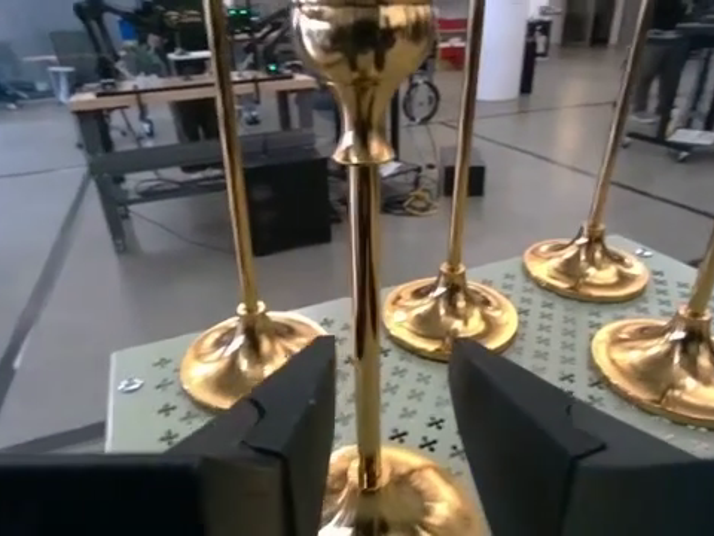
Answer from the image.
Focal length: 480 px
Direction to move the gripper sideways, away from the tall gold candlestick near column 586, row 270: left.
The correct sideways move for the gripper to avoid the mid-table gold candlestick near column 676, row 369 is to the left.
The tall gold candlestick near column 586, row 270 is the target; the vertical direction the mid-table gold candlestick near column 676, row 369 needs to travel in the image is up.
